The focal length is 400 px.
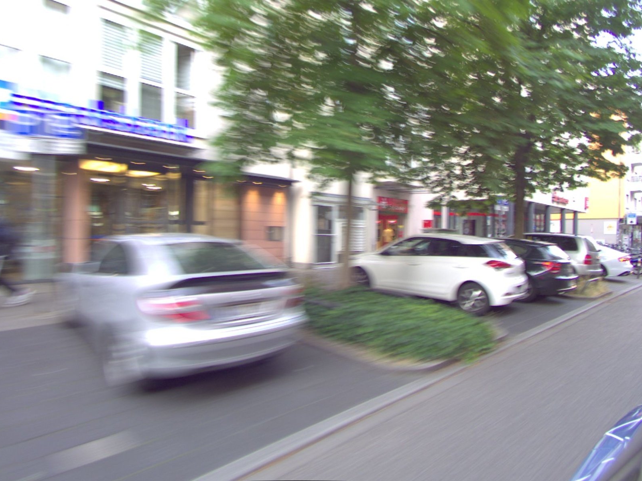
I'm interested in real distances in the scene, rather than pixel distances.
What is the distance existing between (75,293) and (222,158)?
2819 mm

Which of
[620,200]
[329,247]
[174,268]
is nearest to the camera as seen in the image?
[174,268]

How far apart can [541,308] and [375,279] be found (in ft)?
11.3

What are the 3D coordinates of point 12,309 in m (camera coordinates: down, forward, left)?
(1.09, 6.29, 5.08)

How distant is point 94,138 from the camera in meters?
9.72

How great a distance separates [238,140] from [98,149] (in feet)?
14.2

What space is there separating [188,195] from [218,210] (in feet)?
4.40

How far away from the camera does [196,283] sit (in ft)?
11.6

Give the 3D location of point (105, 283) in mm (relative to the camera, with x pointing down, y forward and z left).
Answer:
(447, 4176, 2327)

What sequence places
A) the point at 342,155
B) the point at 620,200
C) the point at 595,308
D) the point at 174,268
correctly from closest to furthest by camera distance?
the point at 174,268 < the point at 342,155 < the point at 595,308 < the point at 620,200

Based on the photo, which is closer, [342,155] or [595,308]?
[342,155]

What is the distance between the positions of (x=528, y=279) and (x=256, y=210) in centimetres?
820

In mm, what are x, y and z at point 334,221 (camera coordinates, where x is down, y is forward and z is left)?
(-705, 15005, -464)

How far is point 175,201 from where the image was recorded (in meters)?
10.7

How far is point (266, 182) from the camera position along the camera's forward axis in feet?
44.0

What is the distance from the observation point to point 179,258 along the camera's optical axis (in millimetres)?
3578

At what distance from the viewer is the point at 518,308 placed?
27.9 ft

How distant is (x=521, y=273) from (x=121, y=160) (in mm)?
9098

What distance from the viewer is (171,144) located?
9712 millimetres

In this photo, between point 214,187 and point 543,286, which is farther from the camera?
point 214,187

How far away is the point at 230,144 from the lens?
6.03 metres

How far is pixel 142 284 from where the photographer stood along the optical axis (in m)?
3.58

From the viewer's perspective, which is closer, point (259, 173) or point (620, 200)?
point (259, 173)
